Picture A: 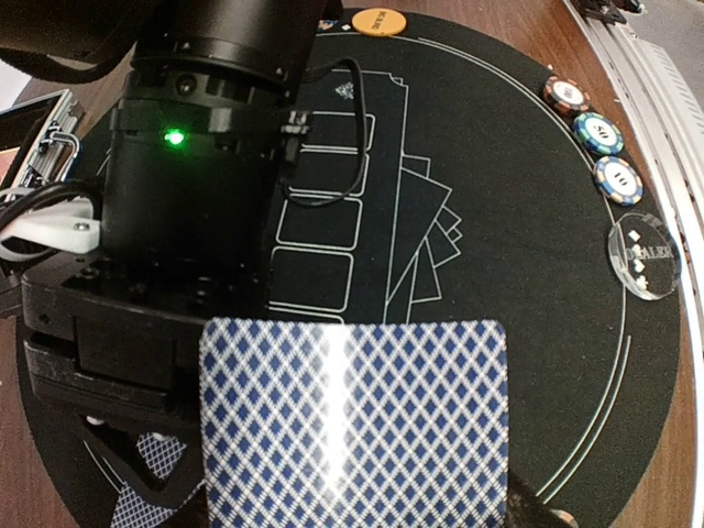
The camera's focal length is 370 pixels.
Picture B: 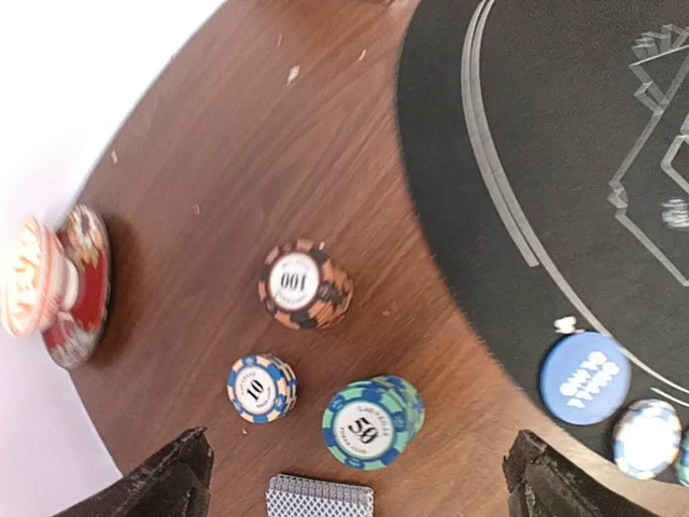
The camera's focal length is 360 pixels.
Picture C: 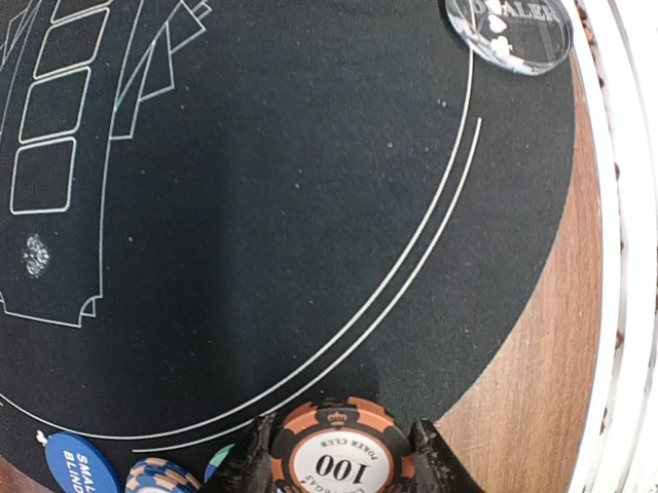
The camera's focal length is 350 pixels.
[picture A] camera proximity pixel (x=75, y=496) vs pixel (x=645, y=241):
pixel (x=75, y=496)
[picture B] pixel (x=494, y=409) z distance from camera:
17 cm
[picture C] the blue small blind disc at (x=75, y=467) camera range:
12 cm
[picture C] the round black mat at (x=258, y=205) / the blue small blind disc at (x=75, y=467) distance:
16 cm
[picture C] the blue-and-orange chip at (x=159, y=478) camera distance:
11 cm
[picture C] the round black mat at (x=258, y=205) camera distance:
12 cm
